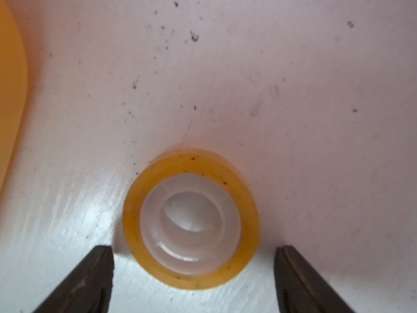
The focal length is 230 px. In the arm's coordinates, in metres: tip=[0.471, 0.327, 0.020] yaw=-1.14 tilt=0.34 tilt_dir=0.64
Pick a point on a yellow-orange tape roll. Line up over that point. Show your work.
Yellow-orange tape roll: pixel (189, 160)
Spot straight below the gripper: (202, 256)
Error right in the picture ≈ -0.005 m
Error up in the picture ≈ 0.040 m
Picture right, in the arm's axes = (cos(yaw), sin(yaw)) = (cos(-1.14), sin(-1.14)) = (0.418, -0.909)
Picture up, in the arm's axes = (-sin(yaw), cos(yaw)) = (0.909, 0.418)
Move = error right * picture right + error up * picture up = -0.005 * (0.418, -0.909) + 0.040 * (0.909, 0.418) = (0.034, 0.021) m
Goal = tip + move = (0.471, 0.327) + (0.034, 0.021) = (0.505, 0.348) m
Distance to move = sqrt(0.034^2 + 0.021^2) = 0.040 m
Lined up already (within 0.02 m)? 0.040 >= 0.02, so no
